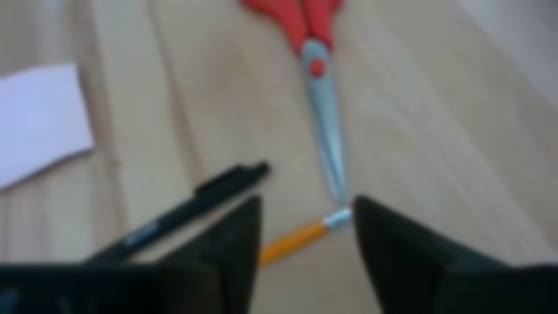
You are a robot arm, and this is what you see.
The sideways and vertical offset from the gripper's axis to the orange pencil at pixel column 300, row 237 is 0.1 cm to the left and 2.8 cm down.
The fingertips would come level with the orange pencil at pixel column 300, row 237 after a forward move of 1.8 cm.
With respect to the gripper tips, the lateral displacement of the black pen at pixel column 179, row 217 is 6.3 cm to the left.
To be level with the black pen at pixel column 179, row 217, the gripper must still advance 2.9 cm.
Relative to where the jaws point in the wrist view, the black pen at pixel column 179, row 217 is 2.4 cm down.
